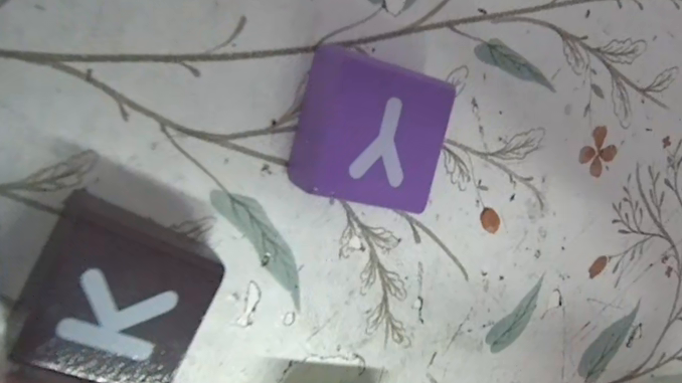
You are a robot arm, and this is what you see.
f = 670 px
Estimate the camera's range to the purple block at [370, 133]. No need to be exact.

About 0.14 m.

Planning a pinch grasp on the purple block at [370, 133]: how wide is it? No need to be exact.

About 0.03 m.

